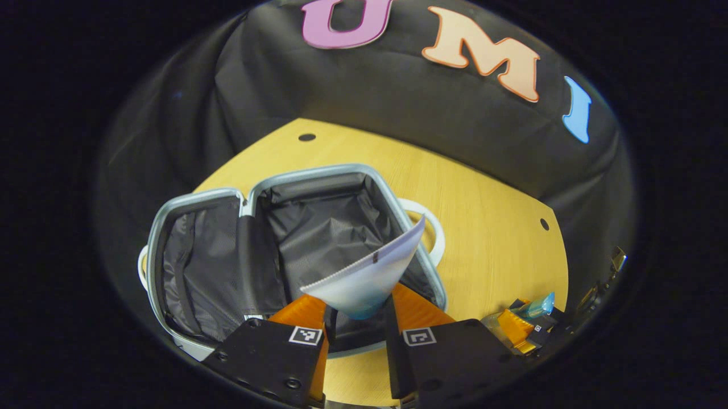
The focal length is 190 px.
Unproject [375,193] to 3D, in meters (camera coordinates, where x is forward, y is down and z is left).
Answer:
(0.331, -0.030, -0.023)

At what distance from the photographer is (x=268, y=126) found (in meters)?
0.661

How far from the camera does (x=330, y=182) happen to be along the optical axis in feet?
1.068

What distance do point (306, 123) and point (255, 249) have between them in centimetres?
59.3

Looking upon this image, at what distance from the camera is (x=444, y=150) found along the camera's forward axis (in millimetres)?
515

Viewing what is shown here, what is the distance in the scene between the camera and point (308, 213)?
31.6cm

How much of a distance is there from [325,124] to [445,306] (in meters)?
0.704

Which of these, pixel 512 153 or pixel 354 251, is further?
pixel 512 153

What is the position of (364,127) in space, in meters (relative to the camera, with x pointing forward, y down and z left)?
(0.568, -0.313, -0.006)

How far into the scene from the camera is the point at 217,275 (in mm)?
177

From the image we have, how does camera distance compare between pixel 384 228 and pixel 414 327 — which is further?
pixel 384 228

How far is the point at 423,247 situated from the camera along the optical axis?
9.16 inches

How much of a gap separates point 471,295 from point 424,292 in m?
0.127

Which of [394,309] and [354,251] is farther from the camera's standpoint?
[354,251]

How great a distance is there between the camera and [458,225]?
35.8 cm

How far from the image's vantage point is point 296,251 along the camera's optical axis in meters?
0.263

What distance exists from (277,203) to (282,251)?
10.2 cm
